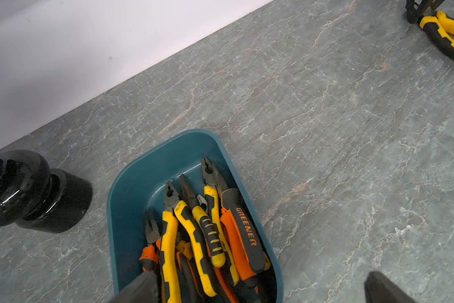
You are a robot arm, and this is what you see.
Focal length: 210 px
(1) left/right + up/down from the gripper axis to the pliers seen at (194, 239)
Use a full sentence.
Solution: Move the gripper 6.9 cm to the left and 9.1 cm down.
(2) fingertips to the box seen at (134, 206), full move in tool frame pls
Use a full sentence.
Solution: Move the gripper 17.4 cm to the left, 9.9 cm down and 18.2 cm forward.
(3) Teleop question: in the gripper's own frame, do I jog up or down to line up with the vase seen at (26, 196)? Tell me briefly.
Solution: You'd move down.
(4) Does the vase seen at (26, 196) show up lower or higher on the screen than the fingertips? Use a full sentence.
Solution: The vase seen at (26, 196) is higher in the 2D image.
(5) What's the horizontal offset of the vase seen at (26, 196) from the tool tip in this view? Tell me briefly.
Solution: Just about 30.6 cm to the left.
